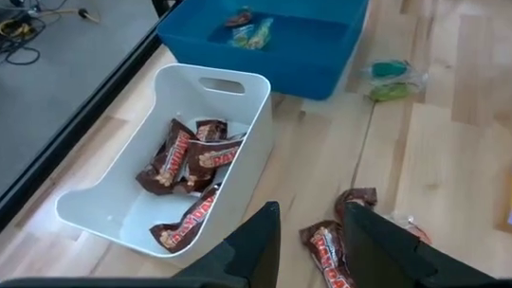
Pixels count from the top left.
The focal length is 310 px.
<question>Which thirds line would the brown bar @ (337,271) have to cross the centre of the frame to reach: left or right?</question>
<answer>left</answer>
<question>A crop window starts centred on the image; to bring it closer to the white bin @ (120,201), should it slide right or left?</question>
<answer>left</answer>
